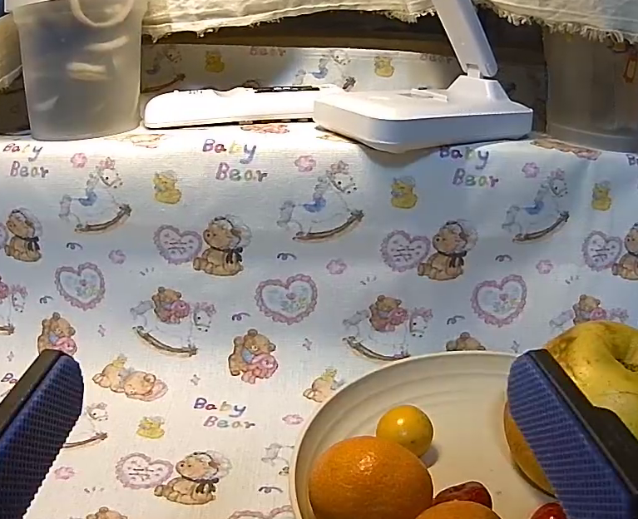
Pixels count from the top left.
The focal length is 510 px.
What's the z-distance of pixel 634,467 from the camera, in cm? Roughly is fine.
I'd say 7 cm.
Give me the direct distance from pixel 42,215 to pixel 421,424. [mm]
roughly 247 mm
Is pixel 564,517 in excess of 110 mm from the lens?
Yep
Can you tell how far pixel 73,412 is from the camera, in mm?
105 mm or so.
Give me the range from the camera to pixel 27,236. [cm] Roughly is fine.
About 29 cm.
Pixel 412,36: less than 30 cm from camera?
Nope
